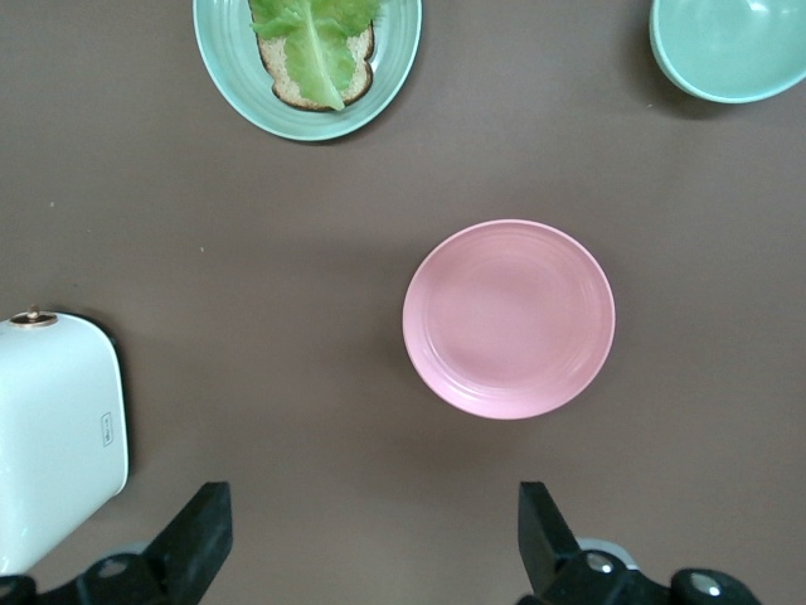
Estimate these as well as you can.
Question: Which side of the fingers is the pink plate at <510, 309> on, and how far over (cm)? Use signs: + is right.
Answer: 11.2

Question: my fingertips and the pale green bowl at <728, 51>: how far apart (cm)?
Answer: 43.6

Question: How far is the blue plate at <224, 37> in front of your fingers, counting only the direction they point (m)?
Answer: 0.296

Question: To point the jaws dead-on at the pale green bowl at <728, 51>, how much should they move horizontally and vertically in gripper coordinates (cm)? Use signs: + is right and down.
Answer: 26.6, -24.6

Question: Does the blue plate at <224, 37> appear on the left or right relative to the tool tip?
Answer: left

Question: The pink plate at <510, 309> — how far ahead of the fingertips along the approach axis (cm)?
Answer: 32.3

